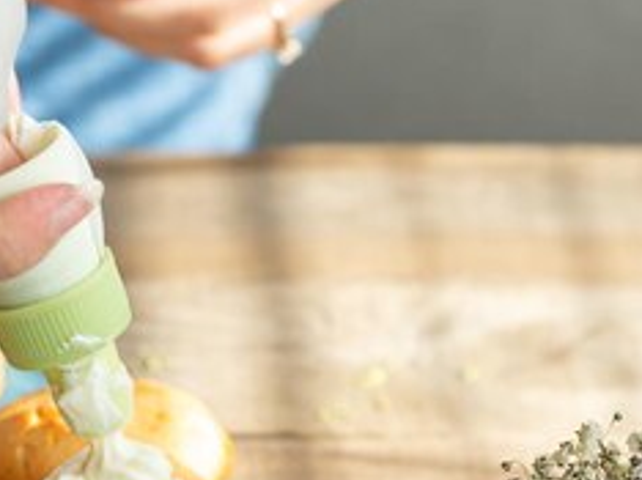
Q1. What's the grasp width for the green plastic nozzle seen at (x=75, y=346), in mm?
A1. 32mm

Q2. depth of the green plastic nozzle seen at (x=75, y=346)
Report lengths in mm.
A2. 823mm

